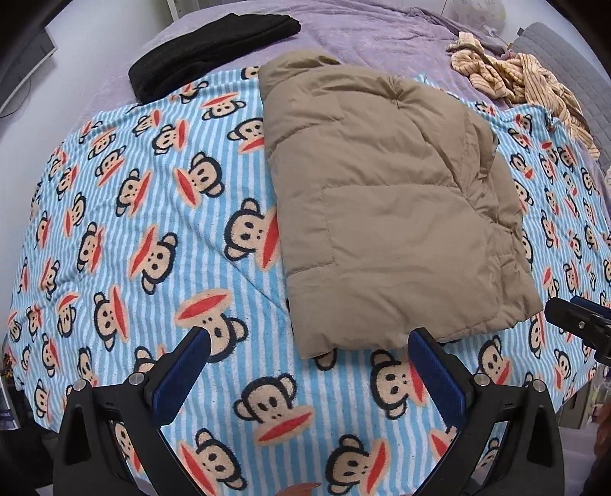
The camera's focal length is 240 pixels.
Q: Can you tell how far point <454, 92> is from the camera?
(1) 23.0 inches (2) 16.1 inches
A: (2)
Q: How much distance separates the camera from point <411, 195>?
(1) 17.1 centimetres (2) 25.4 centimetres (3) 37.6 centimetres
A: (1)
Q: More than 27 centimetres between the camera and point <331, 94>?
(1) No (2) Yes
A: (1)
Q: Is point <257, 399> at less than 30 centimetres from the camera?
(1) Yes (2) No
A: (1)
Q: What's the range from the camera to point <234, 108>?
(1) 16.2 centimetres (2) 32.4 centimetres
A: (2)
